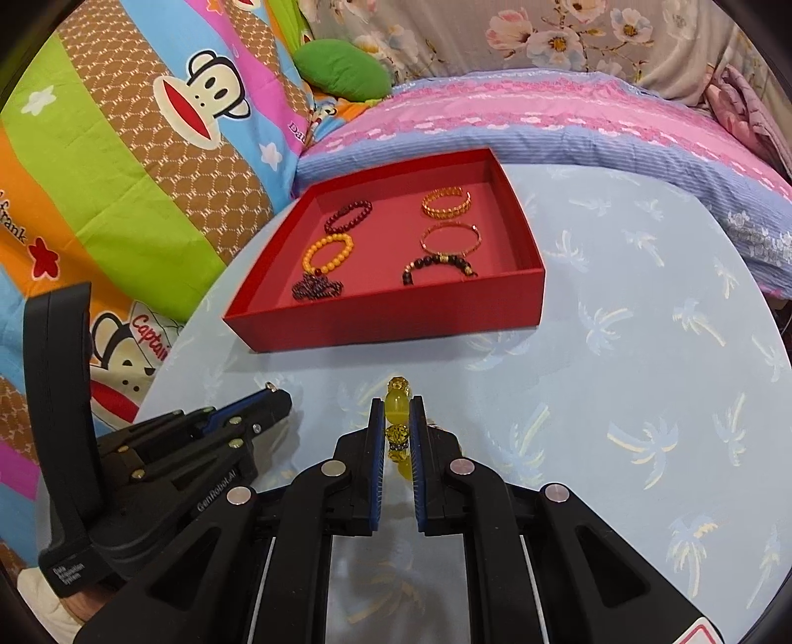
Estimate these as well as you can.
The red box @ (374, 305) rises 5.2cm from the table.
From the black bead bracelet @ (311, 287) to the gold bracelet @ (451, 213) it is 16.3cm.
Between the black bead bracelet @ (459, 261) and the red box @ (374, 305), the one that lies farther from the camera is the black bead bracelet.
